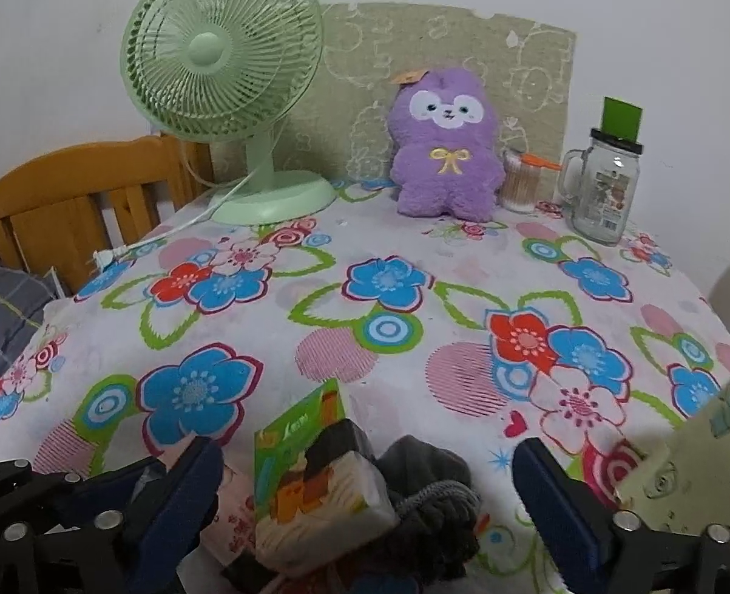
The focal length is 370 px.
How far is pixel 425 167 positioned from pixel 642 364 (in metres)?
0.30

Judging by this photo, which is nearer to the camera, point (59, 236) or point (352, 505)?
point (352, 505)

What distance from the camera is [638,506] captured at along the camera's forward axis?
116 mm

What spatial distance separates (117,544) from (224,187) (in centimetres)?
49.8

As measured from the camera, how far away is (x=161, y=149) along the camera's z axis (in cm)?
51.8

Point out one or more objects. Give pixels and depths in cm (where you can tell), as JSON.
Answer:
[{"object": "purple plush toy", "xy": [446, 155], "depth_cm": 40.0}, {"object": "green packet", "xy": [297, 426], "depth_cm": 15.0}, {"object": "green fan", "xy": [230, 85], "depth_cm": 30.2}, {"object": "tissue pack", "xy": [327, 511], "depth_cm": 10.5}, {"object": "flowered cloth", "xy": [400, 310], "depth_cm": 27.9}, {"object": "glass jar", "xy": [607, 189]}]

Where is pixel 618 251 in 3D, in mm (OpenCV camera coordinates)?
(317, -65, 390)

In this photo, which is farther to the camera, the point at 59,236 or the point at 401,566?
the point at 59,236

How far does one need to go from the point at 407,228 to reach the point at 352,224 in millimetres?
60

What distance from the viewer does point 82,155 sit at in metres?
0.53

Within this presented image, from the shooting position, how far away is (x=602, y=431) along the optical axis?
7.14 inches

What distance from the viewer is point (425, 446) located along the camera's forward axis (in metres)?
0.15

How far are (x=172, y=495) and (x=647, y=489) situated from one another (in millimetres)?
181

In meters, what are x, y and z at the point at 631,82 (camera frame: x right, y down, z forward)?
(0.397, -0.341, 0.389)

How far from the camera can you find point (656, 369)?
221 millimetres

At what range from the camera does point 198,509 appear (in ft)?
0.28

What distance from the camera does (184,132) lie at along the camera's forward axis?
1.108 feet

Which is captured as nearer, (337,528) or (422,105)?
(337,528)
